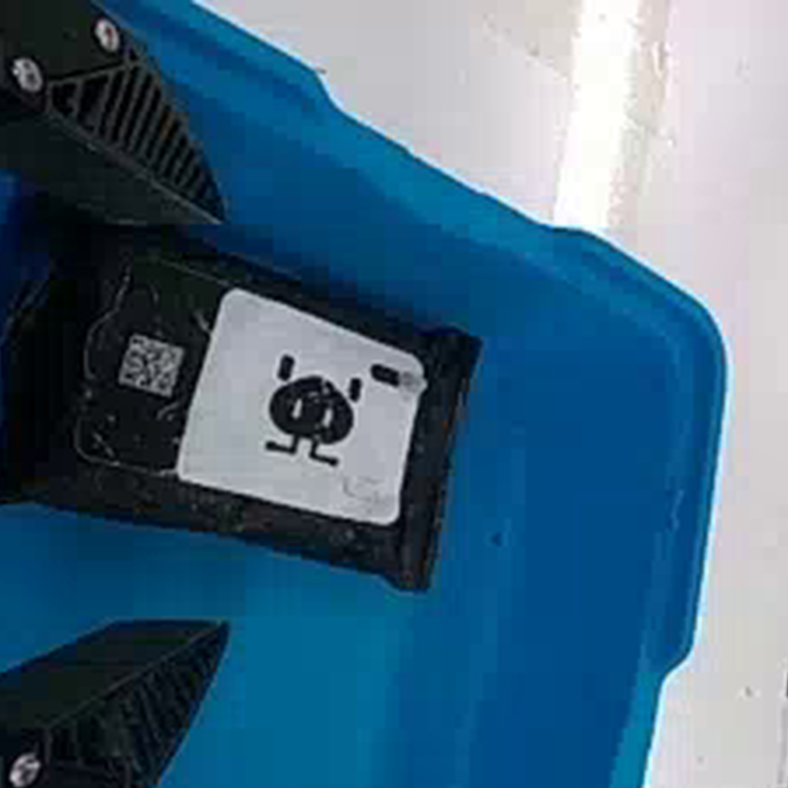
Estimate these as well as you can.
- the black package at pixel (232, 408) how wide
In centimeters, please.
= 7.6
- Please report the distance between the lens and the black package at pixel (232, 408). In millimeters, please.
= 212
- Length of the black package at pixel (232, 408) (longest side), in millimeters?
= 129
